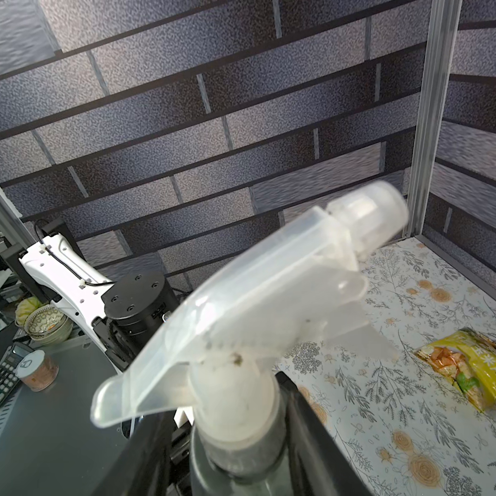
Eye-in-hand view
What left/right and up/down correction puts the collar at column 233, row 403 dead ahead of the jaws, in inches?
0.1 to the right / 0.7 up
